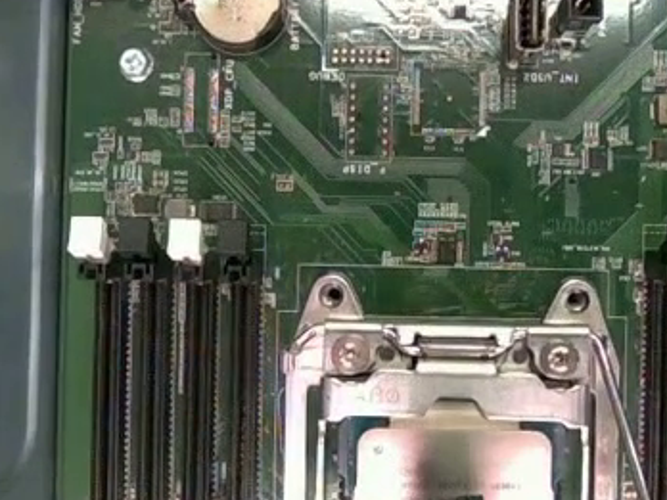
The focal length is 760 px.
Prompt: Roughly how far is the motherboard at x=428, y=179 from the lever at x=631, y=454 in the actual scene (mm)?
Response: Close to 74 millimetres.

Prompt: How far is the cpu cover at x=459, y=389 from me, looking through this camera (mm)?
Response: Somewhere near 166 millimetres.

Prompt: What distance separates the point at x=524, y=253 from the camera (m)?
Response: It's 0.171 metres away.

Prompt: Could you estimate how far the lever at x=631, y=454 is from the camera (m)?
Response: Roughly 0.158 metres.

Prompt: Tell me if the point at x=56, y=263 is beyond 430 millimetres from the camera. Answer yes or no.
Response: No

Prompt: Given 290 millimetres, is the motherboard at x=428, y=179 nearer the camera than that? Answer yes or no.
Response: Yes

